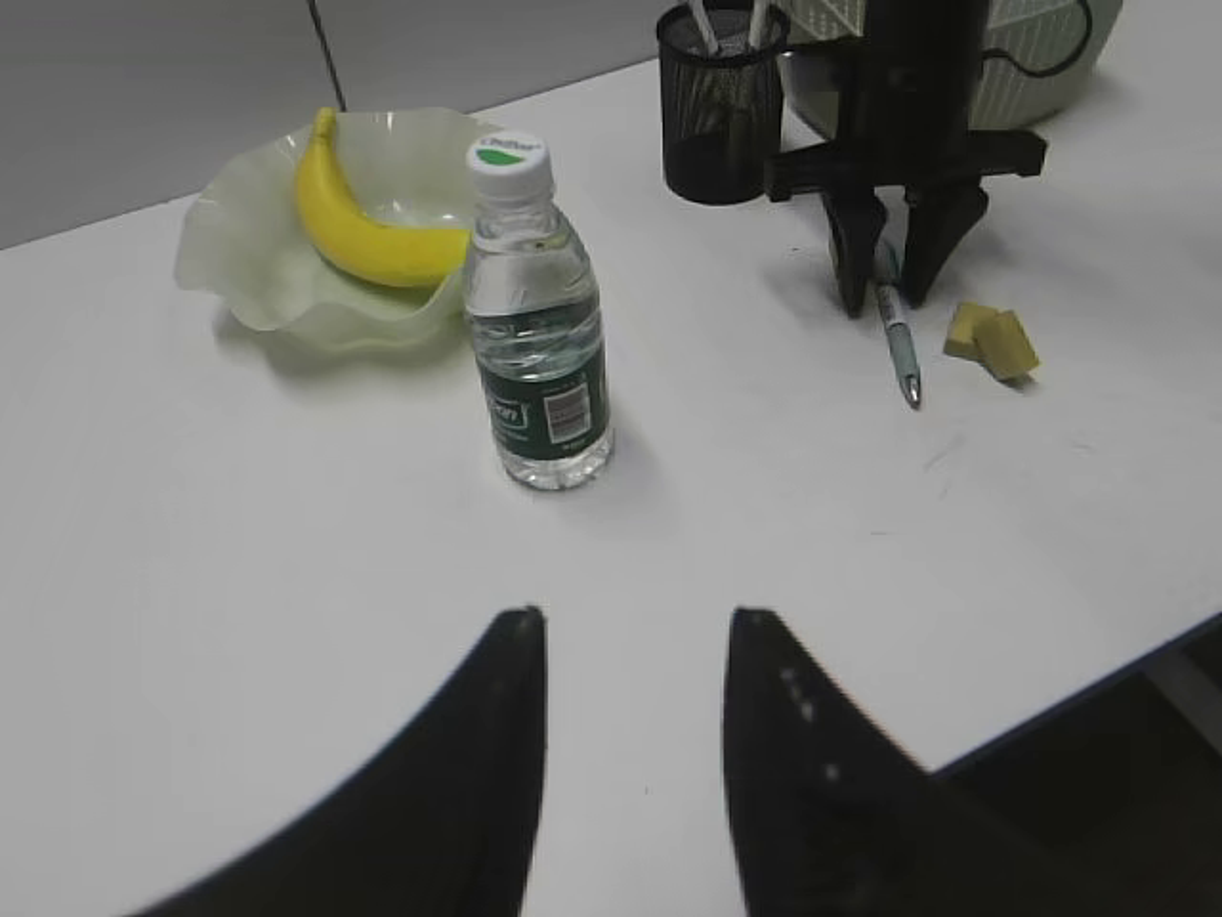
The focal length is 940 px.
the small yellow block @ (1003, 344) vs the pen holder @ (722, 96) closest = small yellow block
